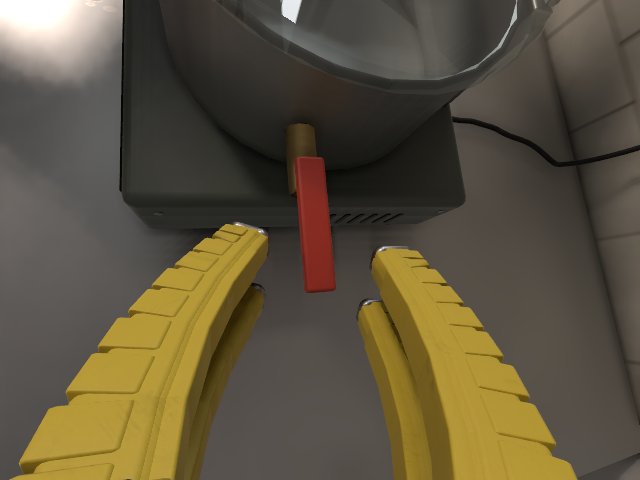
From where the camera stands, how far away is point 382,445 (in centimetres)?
27.4

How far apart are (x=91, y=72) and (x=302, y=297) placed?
0.851 ft

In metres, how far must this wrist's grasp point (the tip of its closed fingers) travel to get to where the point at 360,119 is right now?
0.084

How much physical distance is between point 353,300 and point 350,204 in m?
0.107

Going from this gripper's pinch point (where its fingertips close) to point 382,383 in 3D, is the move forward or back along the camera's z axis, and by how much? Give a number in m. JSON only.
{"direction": "back", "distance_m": 0.026}

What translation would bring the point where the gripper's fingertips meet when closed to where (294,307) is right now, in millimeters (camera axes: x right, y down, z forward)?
(-21, 40, 128)

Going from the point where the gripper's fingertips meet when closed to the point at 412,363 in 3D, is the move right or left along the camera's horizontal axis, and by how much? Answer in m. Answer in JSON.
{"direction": "right", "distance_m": 0.030}

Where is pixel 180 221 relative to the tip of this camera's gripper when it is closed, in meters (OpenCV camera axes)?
(-0.097, -0.033, 0.076)

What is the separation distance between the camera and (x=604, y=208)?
0.394m

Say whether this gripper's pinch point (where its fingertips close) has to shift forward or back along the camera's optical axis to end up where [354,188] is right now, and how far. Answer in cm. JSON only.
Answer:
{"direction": "forward", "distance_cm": 7.7}

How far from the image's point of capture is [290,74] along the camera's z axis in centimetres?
13.3

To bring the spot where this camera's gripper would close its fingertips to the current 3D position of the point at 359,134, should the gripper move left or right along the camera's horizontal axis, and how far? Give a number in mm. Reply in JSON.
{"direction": "right", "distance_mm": 24}

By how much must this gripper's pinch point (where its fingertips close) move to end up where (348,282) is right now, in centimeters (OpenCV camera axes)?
(2.9, 2.0, 14.8)

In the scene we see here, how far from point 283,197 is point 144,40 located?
0.131 metres

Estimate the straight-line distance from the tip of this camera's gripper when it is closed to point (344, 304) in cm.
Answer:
15.0

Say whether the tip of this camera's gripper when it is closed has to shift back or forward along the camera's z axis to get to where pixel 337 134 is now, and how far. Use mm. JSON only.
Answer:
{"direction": "forward", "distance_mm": 26}

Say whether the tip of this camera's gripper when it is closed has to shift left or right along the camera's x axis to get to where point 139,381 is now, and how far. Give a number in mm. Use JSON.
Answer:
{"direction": "left", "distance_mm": 35}

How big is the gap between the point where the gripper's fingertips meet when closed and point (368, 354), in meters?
0.039

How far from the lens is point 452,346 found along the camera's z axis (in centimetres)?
8.8

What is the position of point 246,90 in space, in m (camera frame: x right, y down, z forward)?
(-0.036, -0.074, 0.154)
